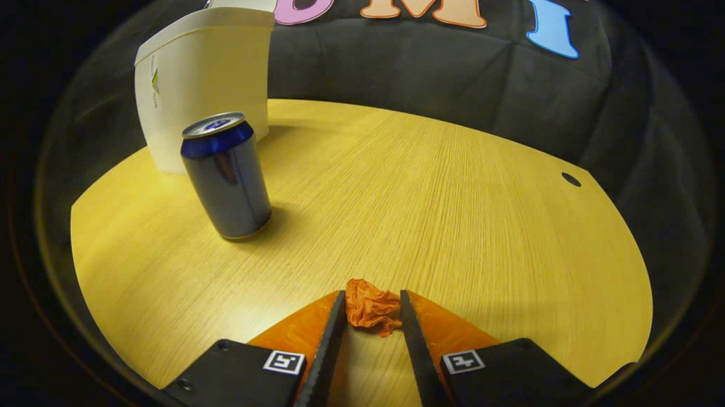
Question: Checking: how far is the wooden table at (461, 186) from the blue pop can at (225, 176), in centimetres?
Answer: about 27.8 centimetres

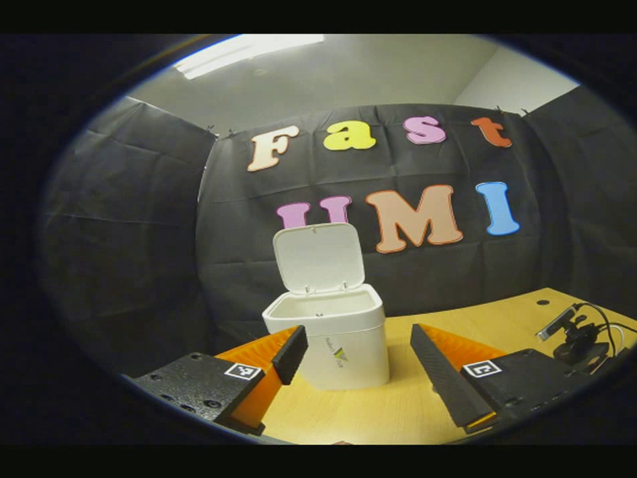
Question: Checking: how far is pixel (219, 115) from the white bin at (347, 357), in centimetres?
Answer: about 244.7 centimetres

